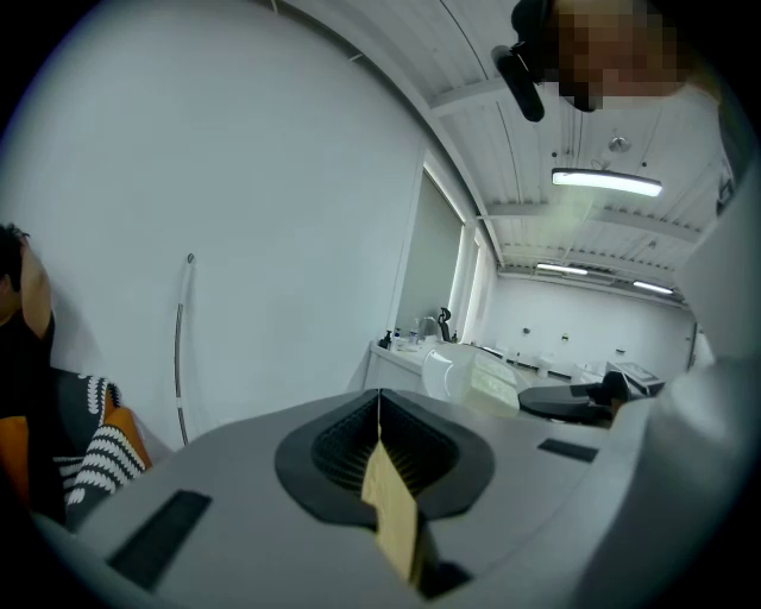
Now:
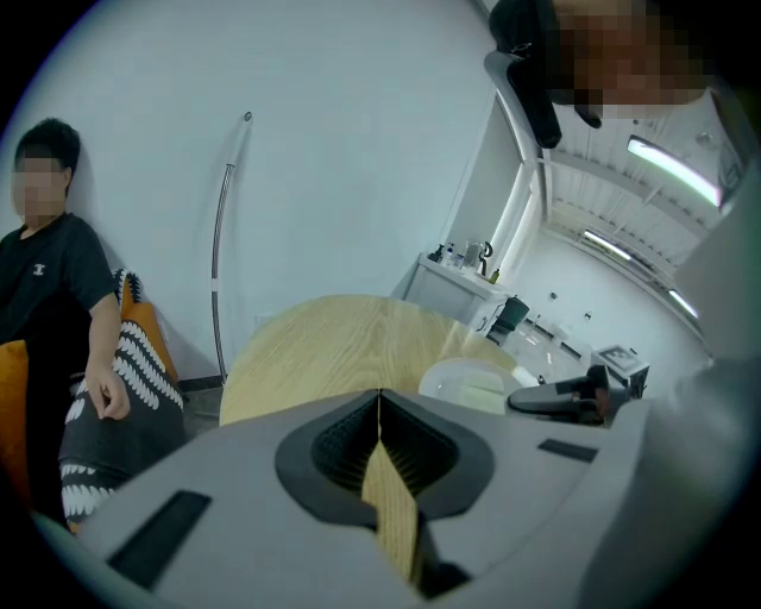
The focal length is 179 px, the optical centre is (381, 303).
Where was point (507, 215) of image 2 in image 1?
[458, 276]
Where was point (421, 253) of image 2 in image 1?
[371, 342]
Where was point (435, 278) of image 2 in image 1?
[388, 365]
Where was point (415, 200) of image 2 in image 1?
[354, 299]
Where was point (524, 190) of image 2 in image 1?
[471, 248]
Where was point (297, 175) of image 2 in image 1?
[239, 305]
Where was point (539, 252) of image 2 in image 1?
[501, 296]
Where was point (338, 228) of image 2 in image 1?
[282, 342]
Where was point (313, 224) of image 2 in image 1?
[259, 342]
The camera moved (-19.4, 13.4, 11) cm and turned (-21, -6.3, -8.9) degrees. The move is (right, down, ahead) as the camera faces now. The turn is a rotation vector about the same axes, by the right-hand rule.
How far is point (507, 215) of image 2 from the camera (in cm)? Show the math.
Same point in image 1: (458, 276)
Lens distortion: too large to triangulate
Depth by eye ≈ 211.5 cm
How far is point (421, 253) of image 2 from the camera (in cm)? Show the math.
Same point in image 1: (371, 342)
Lens distortion: small
With the camera's turn undone = (371, 342) rotated by (21, 6.3, 8.9) degrees = (390, 275)
Parallax in x = 390 - 421 = -31 px
Pixels from centre = 390 - 381 = 9 px
Depth = (focal length * move right - pixels from centre * move ahead) / parallax = (179 * (-19.4) - 9 * 11) / (-31) = (-3472.6 - 99) / (-31) = -3571.6 / (-31) = 115.2 cm
